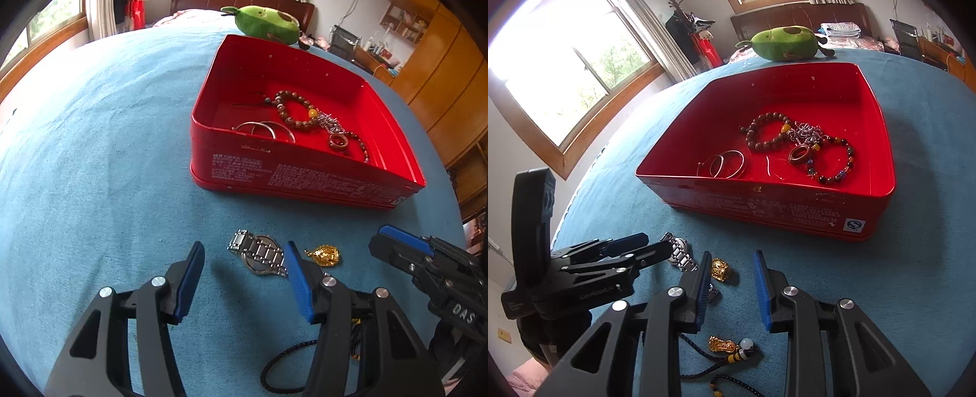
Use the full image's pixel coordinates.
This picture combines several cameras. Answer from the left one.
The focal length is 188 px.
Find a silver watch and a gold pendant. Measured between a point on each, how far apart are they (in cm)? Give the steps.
Silver watch: at (259, 253), depth ≈ 13.6 cm
Gold pendant: at (324, 255), depth ≈ 14.8 cm
Gap across the image ≈ 5.9 cm
Depth gap = 14.8 - 13.6 = 1.2 cm
Distance = √(gap across the image² + depth gap²) = √(5.9² + 1.2²) = 6.0 cm
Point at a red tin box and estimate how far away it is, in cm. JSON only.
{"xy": [304, 180], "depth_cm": 14.1}
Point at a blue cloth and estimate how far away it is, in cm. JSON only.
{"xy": [91, 152], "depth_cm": 14.5}
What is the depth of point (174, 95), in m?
0.20
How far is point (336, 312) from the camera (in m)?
0.06
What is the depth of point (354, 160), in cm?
11.5
